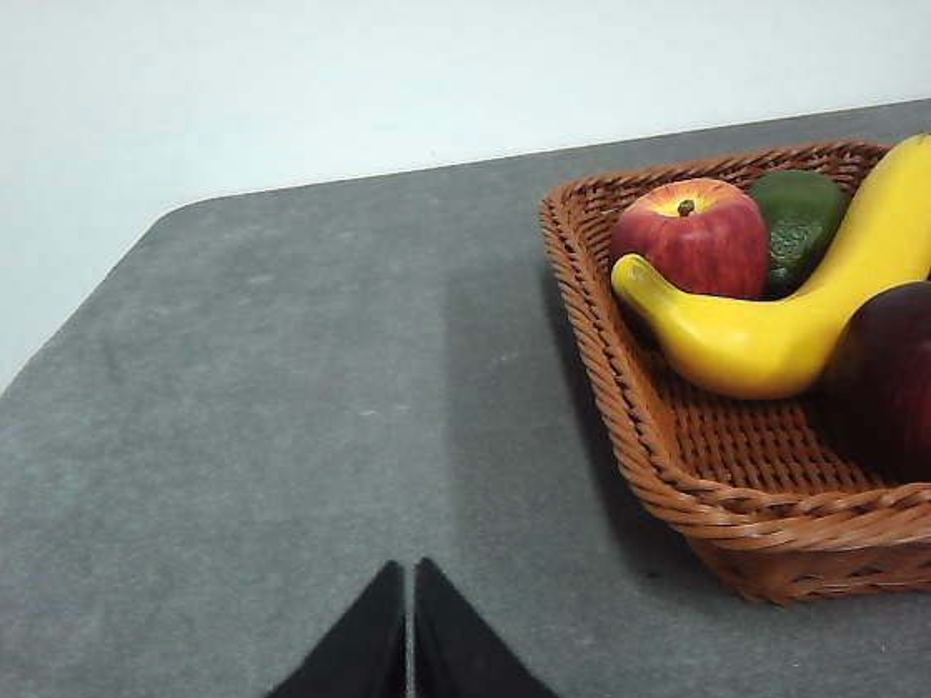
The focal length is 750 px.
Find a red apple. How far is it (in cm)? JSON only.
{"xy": [700, 229], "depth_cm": 32.2}
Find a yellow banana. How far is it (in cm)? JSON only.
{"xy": [736, 349], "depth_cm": 28.8}
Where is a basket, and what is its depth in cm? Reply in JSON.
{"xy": [785, 517], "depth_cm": 19.8}
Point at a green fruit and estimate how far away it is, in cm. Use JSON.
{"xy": [803, 204], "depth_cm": 35.8}
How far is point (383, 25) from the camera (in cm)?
63.4
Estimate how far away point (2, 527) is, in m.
0.34
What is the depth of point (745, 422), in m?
0.31
